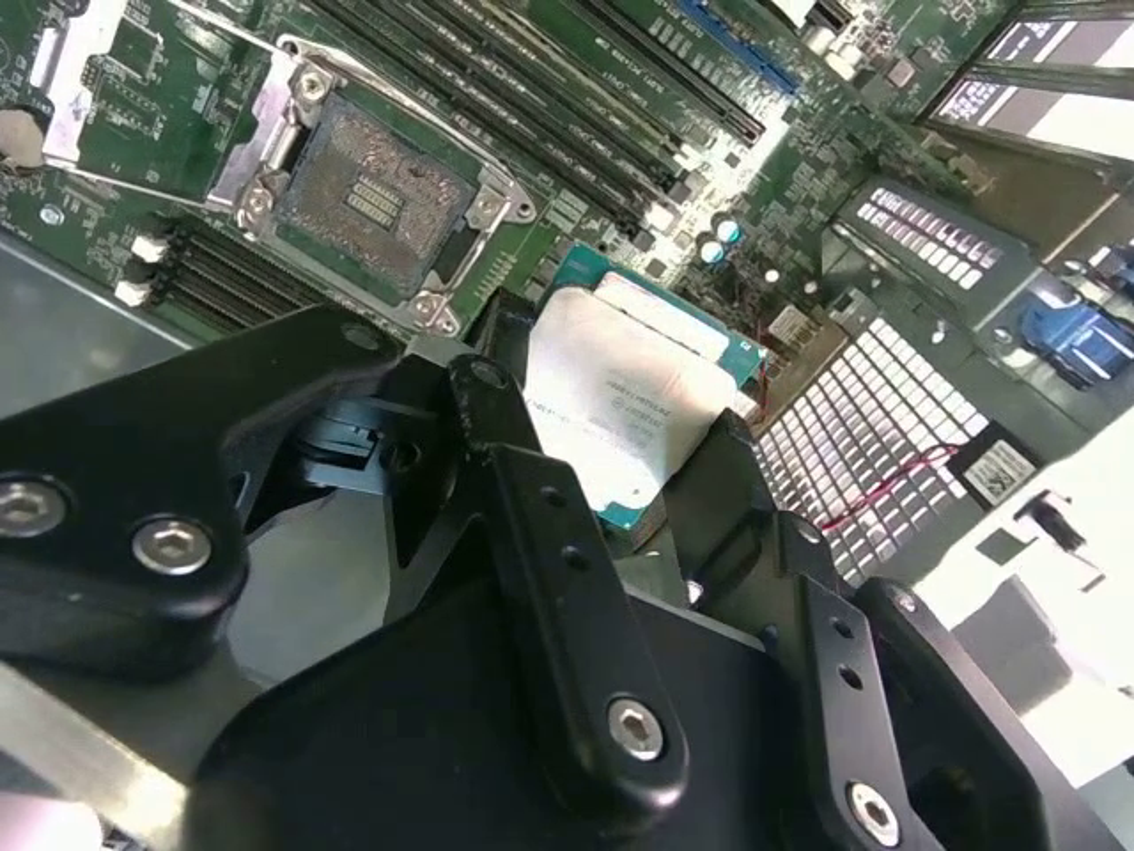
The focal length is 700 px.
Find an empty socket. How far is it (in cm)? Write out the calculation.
Pixel: (365, 195)
Opposite edges: (303, 154), (445, 240)
Size in pixels = sqrt((445 - 303)^2 + (240 - 154)^2) = 166 px
Physical size: about 5.8 cm
Distance from the camera = focal length * physical size / size in pixels = 700 * 5.8 / 166 = 24.5 cm
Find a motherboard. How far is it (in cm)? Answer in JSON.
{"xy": [160, 107], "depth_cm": 24.5}
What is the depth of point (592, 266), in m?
0.135
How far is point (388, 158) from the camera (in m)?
0.251
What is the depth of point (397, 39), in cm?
23.3
